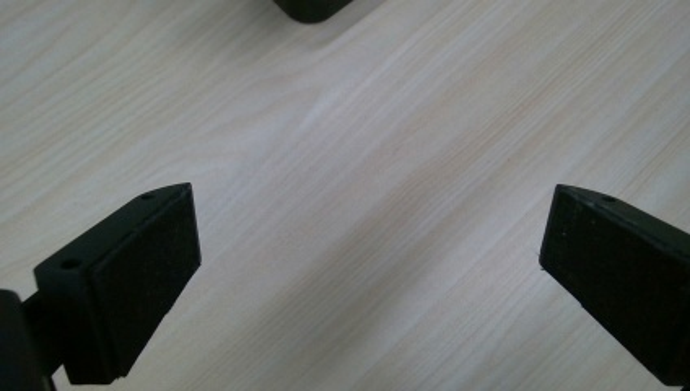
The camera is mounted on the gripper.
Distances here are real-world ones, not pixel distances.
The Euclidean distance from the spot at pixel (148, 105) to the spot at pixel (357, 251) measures 5.8 inches.
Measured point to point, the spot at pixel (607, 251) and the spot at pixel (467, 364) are 4.7 inches apart.
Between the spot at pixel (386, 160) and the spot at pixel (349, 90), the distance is 1.9 inches.
